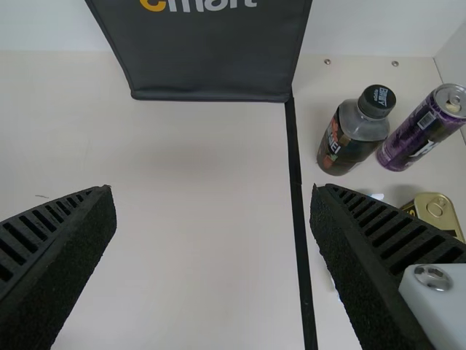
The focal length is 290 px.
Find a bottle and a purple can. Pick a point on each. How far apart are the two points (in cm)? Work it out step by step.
Bottle: pixel (358, 127), depth ≈ 37.1 cm
Purple can: pixel (440, 114), depth ≈ 36.4 cm
Gap across the image ≈ 10.5 cm
Depth gap = 37.1 - 36.4 = 0.7 cm
Straight-line distance = √(gap across the image² + depth gap²) = √(10.5² + 0.7²) = 10.5 cm
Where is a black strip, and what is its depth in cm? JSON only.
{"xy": [309, 331], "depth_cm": 38.6}
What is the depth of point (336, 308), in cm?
40.0
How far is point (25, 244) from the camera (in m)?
0.078
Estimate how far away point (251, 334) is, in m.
0.383
